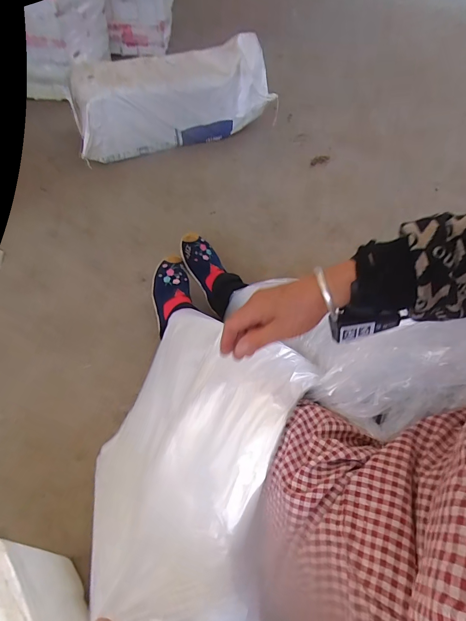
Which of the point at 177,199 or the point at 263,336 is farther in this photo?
the point at 177,199

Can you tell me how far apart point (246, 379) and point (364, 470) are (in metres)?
0.183

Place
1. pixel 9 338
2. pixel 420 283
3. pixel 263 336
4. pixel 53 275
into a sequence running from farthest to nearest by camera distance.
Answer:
pixel 53 275 → pixel 9 338 → pixel 263 336 → pixel 420 283

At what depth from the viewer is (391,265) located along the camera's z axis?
32.9 cm

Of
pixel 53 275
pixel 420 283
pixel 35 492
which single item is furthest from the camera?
pixel 53 275

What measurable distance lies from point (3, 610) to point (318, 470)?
354 mm

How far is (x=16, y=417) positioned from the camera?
0.747 meters

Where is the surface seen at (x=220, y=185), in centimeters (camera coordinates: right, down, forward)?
(-4.9, -48.2, 135.8)

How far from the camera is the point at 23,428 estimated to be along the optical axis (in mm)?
733

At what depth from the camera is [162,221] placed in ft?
3.988

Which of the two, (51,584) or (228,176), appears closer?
(51,584)

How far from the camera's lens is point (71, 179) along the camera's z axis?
4.006 ft

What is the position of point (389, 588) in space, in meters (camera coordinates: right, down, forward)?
(0.127, 0.225, 0.284)

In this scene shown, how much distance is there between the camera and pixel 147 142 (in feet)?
4.726

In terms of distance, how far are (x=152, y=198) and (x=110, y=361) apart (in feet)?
2.182

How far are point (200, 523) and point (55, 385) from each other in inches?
20.92

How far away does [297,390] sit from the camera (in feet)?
1.479

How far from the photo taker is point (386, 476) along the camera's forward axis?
1.122ft

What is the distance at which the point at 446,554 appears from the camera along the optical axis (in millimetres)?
188

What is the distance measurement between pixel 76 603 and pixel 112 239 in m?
0.908

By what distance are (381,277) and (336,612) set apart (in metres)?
0.309

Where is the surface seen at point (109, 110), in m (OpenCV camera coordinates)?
(-0.450, -0.727, 1.275)

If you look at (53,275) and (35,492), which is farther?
(53,275)
